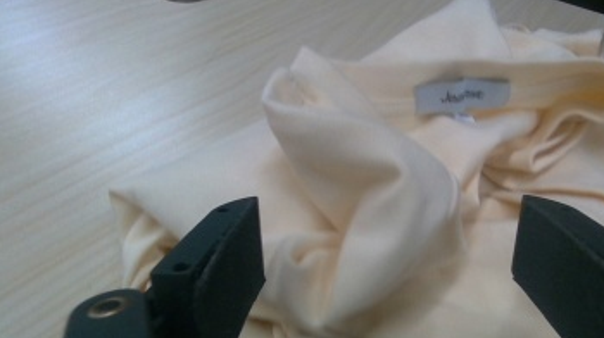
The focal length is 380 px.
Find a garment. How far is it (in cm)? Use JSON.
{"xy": [389, 185], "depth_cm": 9.9}
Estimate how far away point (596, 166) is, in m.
0.187
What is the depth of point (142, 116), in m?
0.216
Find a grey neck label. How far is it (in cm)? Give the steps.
Pixel: (454, 97)
Endpoints: (416, 98), (510, 94)
Span in pixels = sqrt((510 - 416)^2 + (98 - 94)^2) = 94 px
Real span: about 4.5 cm
Distance from the camera = focal length * real span / span in pixels = 380 * 4.5 / 94 = 18.2 cm
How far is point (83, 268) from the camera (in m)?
0.151
